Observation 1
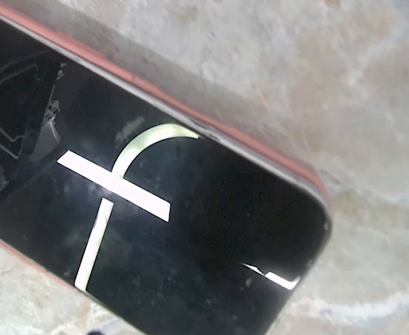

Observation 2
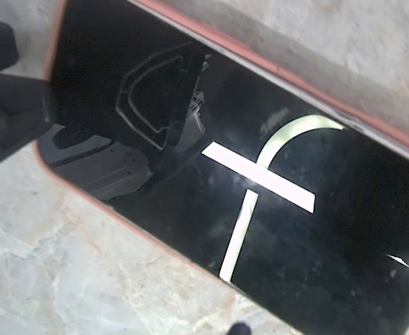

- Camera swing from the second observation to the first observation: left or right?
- right
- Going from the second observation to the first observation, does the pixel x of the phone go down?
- yes
